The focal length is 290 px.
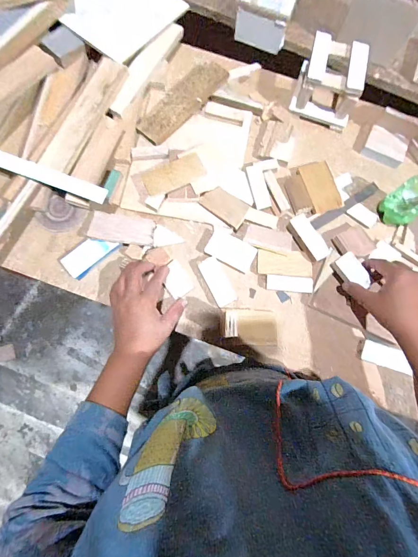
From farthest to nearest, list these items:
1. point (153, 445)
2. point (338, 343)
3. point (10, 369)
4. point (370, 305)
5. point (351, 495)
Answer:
point (10, 369), point (338, 343), point (370, 305), point (153, 445), point (351, 495)

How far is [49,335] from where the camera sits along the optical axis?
3.945ft

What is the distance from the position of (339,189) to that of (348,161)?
57 mm

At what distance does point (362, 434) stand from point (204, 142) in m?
0.487

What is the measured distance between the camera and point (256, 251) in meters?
0.482

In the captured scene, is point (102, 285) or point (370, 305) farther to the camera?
point (102, 285)

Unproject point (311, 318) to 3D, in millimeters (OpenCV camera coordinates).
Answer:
(169, 66, 479)

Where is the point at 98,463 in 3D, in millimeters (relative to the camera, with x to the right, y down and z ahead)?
(-128, 213, 336)

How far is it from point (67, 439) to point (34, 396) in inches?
40.00

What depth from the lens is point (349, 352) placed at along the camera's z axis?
468 millimetres

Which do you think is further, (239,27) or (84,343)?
(84,343)

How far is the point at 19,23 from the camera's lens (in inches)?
19.02

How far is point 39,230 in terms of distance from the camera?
496 millimetres

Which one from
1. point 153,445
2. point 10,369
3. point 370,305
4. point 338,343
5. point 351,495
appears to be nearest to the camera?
point 351,495

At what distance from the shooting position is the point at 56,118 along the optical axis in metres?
0.508

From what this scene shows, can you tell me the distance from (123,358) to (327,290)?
12.99 inches

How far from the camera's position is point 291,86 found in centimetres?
57.0

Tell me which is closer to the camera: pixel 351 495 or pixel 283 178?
pixel 351 495

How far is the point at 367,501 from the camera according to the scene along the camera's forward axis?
7.60 inches

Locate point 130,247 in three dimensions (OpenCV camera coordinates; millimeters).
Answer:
(-130, -52, 482)

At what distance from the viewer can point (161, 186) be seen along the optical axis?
1.605ft

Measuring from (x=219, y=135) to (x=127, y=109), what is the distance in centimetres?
16.9

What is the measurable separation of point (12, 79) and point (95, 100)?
152 millimetres
